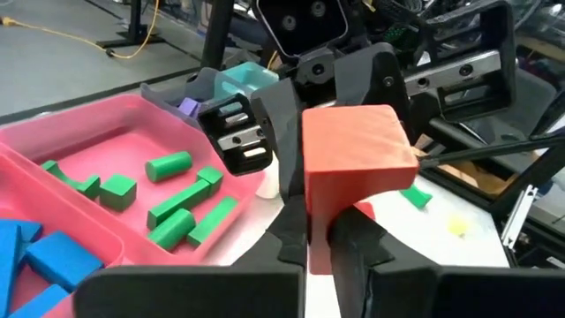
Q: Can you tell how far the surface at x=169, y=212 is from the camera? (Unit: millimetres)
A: 345 millimetres
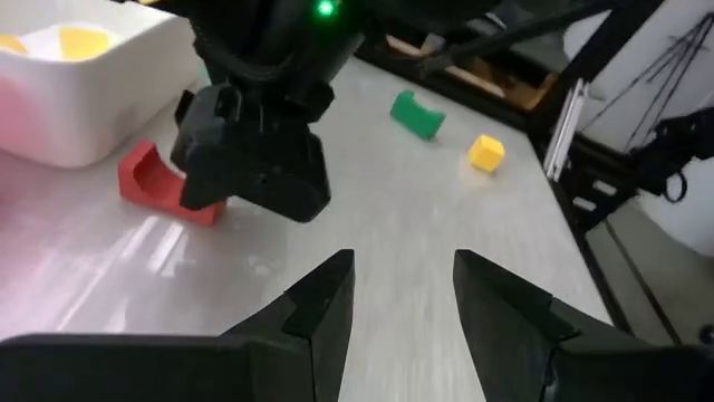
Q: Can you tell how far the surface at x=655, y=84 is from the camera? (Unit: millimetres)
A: 2492 millimetres
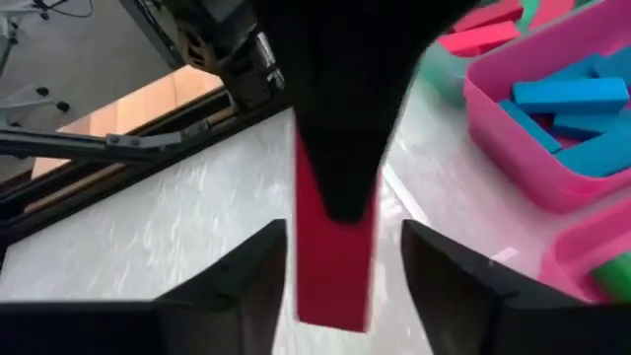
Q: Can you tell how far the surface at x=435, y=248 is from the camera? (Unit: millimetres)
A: 81 millimetres
